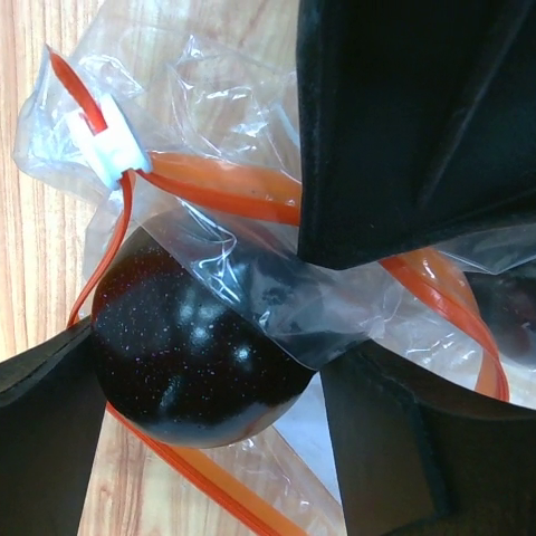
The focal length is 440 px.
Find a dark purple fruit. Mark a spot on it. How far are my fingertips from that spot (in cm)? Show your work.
Where the fingertips would meet: pixel (218, 322), depth ≈ 14.9 cm
Dark purple fruit: pixel (187, 369), depth ≈ 10.1 cm
Ahead = object depth - fingertip depth = 10.1 - 14.9 = -4.8 cm
Right of the fingertips ≈ -0.5 cm
Down from the fingertips ≈ 0.5 cm
Distance = √(ahead² + right² + down²) = √((-4.8)² + (-0.5)² + 0.5²) = 4.9 cm
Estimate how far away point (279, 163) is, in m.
0.140
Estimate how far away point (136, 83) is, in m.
0.137
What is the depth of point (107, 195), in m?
0.144
